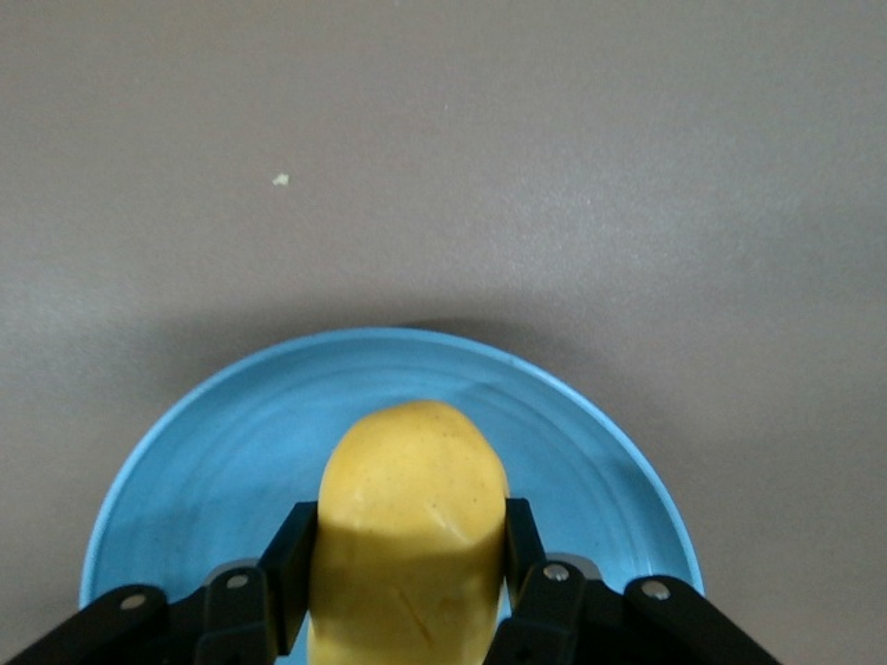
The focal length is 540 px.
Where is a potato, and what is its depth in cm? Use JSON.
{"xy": [405, 585], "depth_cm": 13.0}
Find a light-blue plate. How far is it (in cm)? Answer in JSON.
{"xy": [201, 495], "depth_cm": 18.0}
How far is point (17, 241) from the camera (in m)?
0.19
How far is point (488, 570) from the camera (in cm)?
13.5
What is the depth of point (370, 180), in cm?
18.0
